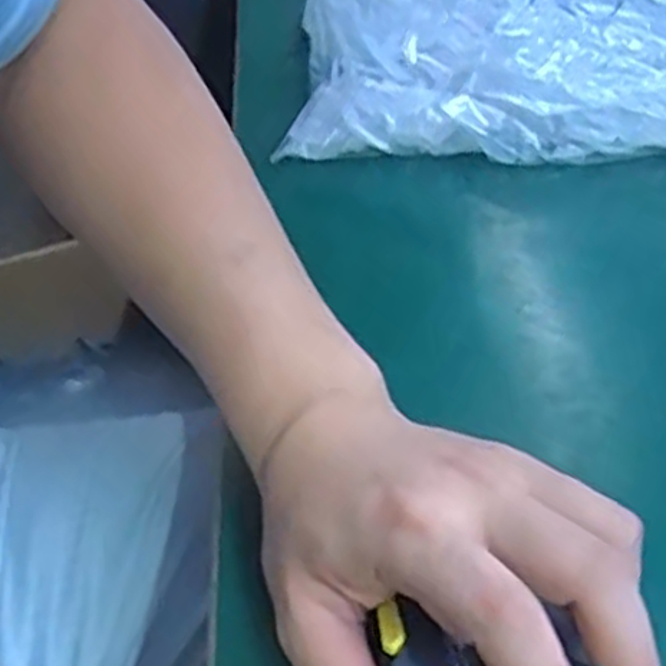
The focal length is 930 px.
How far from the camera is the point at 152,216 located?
1.244ft

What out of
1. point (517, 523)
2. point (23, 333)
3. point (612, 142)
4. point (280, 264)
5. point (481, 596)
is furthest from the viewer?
point (23, 333)

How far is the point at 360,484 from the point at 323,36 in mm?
426

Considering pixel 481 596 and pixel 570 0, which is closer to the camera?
pixel 481 596

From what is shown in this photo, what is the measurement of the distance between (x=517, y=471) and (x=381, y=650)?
0.070m

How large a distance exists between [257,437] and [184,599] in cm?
16.0

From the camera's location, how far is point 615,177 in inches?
21.65

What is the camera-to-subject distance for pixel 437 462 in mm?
293

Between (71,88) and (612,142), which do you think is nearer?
(71,88)

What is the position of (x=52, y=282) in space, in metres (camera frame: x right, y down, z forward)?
(-0.326, -0.059, 1.104)

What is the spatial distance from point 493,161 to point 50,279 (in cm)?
69.4

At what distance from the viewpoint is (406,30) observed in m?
0.646

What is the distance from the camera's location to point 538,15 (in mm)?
642

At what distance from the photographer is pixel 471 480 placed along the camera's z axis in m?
0.283

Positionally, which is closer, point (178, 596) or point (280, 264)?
point (280, 264)

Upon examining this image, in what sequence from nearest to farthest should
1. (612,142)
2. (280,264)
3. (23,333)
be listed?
(280,264) < (612,142) < (23,333)

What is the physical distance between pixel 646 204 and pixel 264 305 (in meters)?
0.287

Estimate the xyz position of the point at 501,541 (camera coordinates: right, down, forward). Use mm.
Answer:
(49, 61, 266)

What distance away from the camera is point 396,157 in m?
0.570

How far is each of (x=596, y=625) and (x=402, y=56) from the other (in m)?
0.447

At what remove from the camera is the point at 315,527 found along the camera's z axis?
29.0 centimetres

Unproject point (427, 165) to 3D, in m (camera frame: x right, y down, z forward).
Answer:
(0.058, -0.102, 0.564)

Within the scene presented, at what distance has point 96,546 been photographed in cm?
47.1
